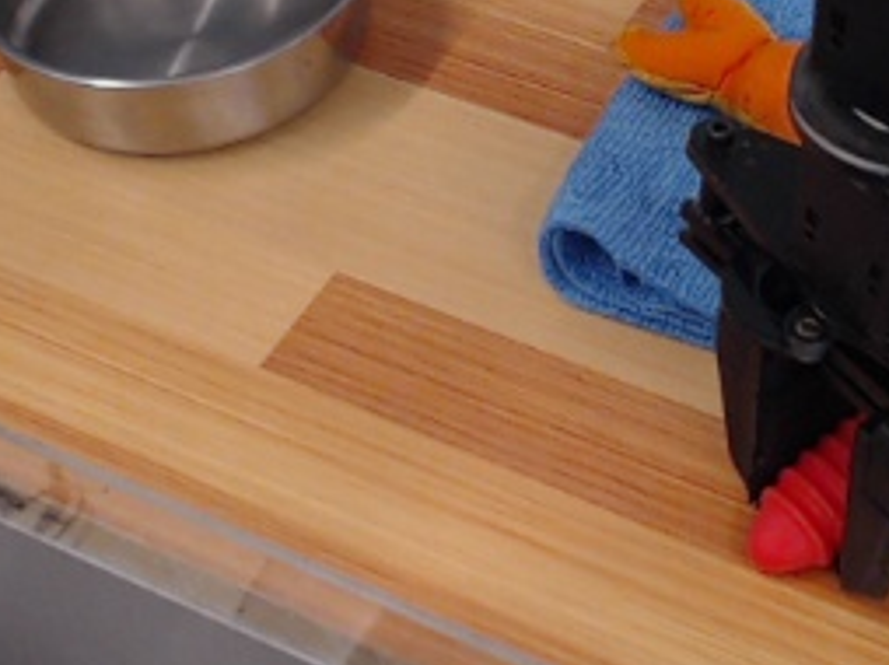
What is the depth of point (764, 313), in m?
0.393
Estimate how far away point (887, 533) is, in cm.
38.1
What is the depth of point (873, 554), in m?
0.390
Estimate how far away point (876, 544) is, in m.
0.386
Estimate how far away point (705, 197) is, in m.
0.410
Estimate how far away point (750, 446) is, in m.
0.413
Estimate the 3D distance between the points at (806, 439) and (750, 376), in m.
0.031
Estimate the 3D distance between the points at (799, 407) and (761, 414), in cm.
1.1
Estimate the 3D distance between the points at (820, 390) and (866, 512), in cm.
3.7
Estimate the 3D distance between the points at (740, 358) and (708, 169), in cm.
3.6
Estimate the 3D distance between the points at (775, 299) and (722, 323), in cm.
1.3
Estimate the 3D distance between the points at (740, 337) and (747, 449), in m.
0.030
